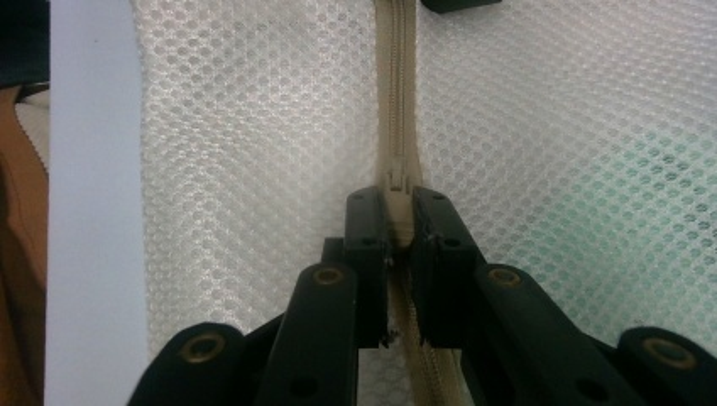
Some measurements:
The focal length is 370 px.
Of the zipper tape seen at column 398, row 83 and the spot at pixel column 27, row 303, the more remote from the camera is the spot at pixel column 27, row 303.
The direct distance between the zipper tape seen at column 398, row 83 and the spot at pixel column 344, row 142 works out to 0.9 inches.
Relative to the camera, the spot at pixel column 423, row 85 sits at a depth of 4.2 inches.
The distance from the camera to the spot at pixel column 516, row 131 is 4.7 inches.
